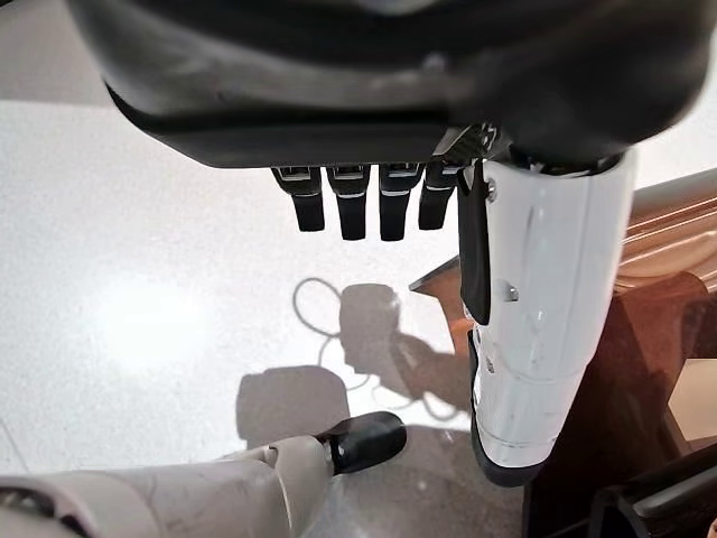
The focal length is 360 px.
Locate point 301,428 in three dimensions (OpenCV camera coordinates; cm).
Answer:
(-9.1, 22.3, 49.4)

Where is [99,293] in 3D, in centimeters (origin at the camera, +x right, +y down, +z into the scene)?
(-40.9, 4.5, 55.3)

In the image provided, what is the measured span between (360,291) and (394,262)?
0.074m

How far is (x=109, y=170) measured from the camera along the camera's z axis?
0.631 m

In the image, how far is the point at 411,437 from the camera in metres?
0.497

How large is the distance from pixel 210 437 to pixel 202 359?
105mm

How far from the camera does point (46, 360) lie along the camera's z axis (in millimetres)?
523

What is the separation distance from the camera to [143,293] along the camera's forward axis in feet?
1.812

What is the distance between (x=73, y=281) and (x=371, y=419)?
49.7 centimetres

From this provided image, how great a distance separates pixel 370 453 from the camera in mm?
452

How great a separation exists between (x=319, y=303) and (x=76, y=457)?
37.6 cm

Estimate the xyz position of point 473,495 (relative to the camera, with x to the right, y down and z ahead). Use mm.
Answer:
(136, 302, 475)

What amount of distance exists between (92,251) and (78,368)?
0.179 metres

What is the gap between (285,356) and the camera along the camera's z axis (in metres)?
0.525

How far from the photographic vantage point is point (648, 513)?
0.639ft

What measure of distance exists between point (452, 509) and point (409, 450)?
0.087 meters

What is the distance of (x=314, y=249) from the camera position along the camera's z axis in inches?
23.09

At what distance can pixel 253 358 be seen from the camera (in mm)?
523
